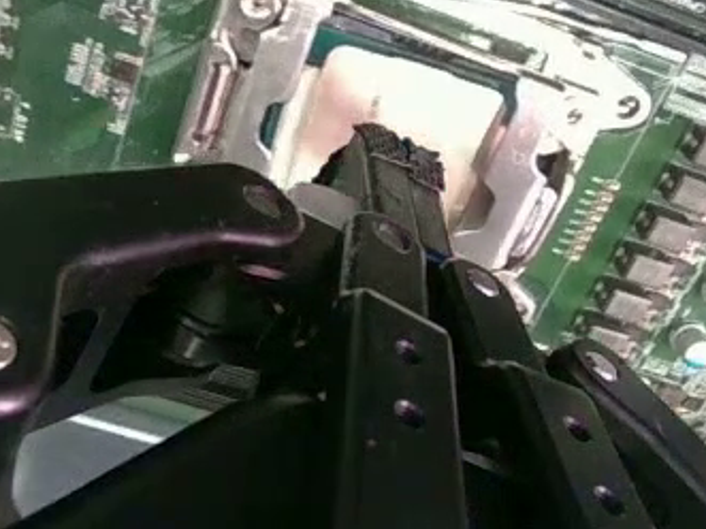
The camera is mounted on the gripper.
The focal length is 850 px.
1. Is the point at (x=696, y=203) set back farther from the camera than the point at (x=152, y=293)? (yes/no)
Yes
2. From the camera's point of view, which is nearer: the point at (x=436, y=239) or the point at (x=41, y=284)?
The nearer one is the point at (x=41, y=284).
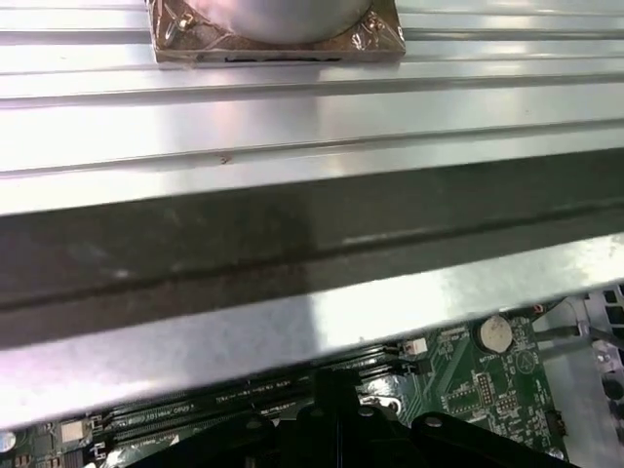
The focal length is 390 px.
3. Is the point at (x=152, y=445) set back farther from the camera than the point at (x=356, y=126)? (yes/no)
No
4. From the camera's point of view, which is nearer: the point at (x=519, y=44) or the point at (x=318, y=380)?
The nearer one is the point at (x=318, y=380).
